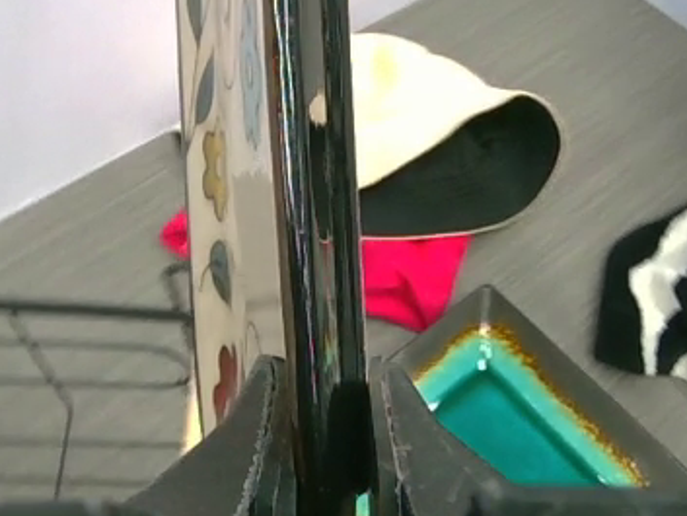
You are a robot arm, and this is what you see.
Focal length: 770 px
Q1. Please report the distance between the lens and the spot at (279, 47). Use m.
A1. It's 0.116 m away.

Q2. Let me know the depth of the spot at (512, 320). Use m.
A2. Maybe 0.544 m.

Q3. The spot at (339, 156) and the spot at (67, 246): which is further from the camera?
A3. The spot at (67, 246) is more distant.

Q4. the depth at the spot at (602, 281) (m)?
A4. 0.608 m.

Q5. Tell me if the spot at (71, 407) is nearer to the camera than 0.3 m. Yes or no?
A5. no

Q6. How far away from the viewer does the spot at (493, 226) sit (m)?
A6. It's 0.617 m away.

Q7. Now find how far the spot at (67, 246) is from the spot at (512, 320). Use m.
A7. 0.361 m or so.

